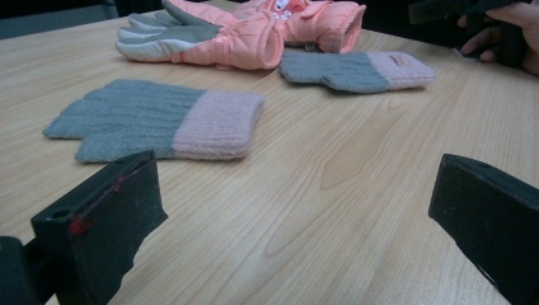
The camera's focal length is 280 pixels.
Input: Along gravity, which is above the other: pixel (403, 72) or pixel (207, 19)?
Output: It's pixel (207, 19).
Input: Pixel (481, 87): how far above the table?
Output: It's 0.0 cm up.
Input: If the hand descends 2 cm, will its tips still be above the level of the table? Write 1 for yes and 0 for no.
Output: 1
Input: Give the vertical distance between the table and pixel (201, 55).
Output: It's 1.7 cm up.
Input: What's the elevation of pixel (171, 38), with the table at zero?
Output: Its height is 2.9 cm.
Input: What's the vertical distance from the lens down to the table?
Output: It's 12.8 cm up.
